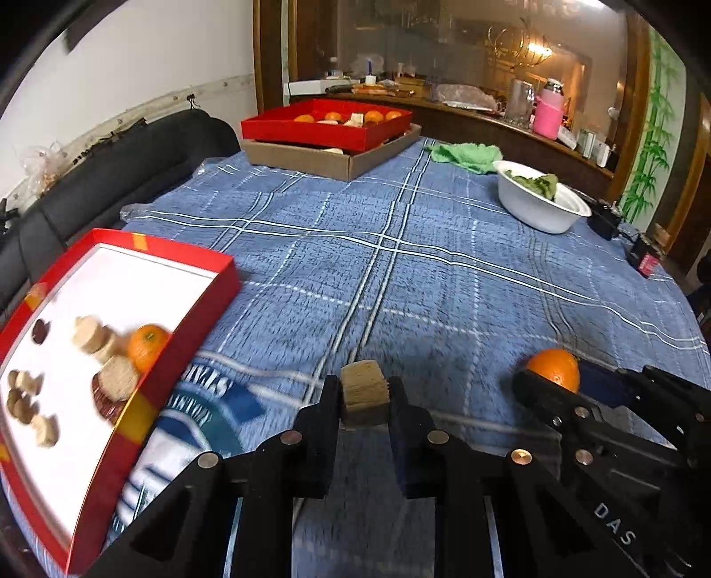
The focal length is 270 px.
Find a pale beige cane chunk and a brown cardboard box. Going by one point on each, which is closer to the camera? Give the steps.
Pale beige cane chunk: at (366, 394), depth ≈ 10.4 cm
Brown cardboard box: at (314, 161), depth ≈ 33.0 cm
Depths: 10.4 < 33.0
Closer: pale beige cane chunk
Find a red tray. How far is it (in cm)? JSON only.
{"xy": [275, 125], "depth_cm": 33.5}
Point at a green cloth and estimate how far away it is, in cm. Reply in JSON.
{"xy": [475, 157], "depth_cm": 40.3}
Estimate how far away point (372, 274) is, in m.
0.211
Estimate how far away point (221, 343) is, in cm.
16.3
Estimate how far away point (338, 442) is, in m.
0.129
